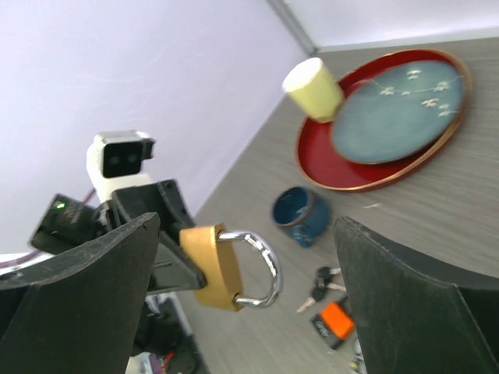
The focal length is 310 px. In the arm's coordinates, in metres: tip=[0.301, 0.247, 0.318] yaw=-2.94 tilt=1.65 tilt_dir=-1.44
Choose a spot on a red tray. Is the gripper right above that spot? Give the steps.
Red tray: pixel (328, 171)
Where the gripper would land: (431, 367)
Offset right in the picture: about -0.046 m
Offset up in the picture: about 0.325 m
Picture right, in the arm's axes = (cos(yaw), sin(yaw)) = (cos(-2.94), sin(-2.94)) = (-0.980, -0.200)
Picture up, in the arm's axes = (-sin(yaw), cos(yaw)) = (0.200, -0.980)
Move = offset right * picture right + offset up * picture up = -0.046 * (-0.980, -0.200) + 0.325 * (0.200, -0.980) = (0.110, -0.309) m
Goal = tip + move = (0.301, 0.247) + (0.110, -0.309) = (0.411, -0.062) m
Length of the move = sqrt(0.110^2 + (-0.309)^2) = 0.328 m
Lined up (within 0.02 m)? 0.328 >= 0.02, so no
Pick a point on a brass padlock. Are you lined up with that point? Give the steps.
Brass padlock: pixel (207, 245)
Where the gripper would land: (431, 367)
Offset right in the picture: about -0.070 m
Offset up in the picture: about 0.039 m
Picture right, in the arm's axes = (cos(yaw), sin(yaw)) = (cos(-2.94), sin(-2.94)) = (-0.980, -0.200)
Picture up, in the arm's axes = (-sin(yaw), cos(yaw)) = (0.200, -0.980)
Move = offset right * picture right + offset up * picture up = -0.070 * (-0.980, -0.200) + 0.039 * (0.200, -0.980) = (0.076, -0.024) m
Goal = tip + move = (0.301, 0.247) + (0.076, -0.024) = (0.377, 0.223) m
Length of the move = sqrt(0.076^2 + (-0.024)^2) = 0.080 m
Lined up (within 0.02 m)? 0.080 >= 0.02, so no
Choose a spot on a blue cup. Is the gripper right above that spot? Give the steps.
Blue cup: pixel (307, 224)
Where the gripper would land: (431, 367)
Offset right in the picture: about -0.088 m
Offset up in the picture: about 0.201 m
Picture right, in the arm's axes = (cos(yaw), sin(yaw)) = (cos(-2.94), sin(-2.94)) = (-0.980, -0.200)
Picture up, in the arm's axes = (-sin(yaw), cos(yaw)) = (0.200, -0.980)
Move = offset right * picture right + offset up * picture up = -0.088 * (-0.980, -0.200) + 0.201 * (0.200, -0.980) = (0.126, -0.179) m
Goal = tip + move = (0.301, 0.247) + (0.126, -0.179) = (0.427, 0.068) m
Length of the move = sqrt(0.126^2 + (-0.179)^2) = 0.219 m
Lined up (within 0.02 m)? 0.219 >= 0.02, so no
